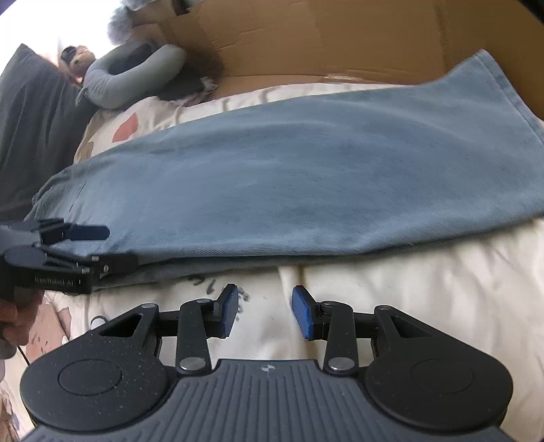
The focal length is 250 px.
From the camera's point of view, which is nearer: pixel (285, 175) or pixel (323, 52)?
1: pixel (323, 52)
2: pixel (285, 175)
2
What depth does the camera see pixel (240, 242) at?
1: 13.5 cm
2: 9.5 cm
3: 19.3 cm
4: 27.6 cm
3
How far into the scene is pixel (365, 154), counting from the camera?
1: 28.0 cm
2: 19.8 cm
2
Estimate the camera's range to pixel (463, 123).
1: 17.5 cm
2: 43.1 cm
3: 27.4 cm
1
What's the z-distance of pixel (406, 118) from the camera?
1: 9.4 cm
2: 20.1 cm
2
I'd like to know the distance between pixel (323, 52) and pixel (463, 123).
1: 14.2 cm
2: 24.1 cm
2
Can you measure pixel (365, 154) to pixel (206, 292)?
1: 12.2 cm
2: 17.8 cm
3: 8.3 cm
2
